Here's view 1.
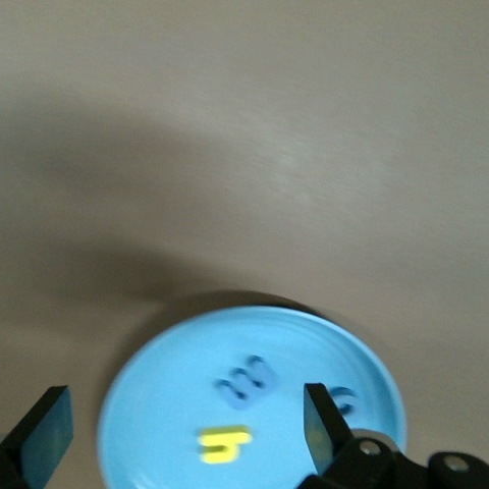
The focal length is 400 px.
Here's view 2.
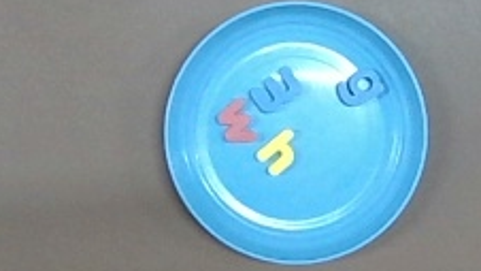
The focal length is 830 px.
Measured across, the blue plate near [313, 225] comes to 0.199 m.
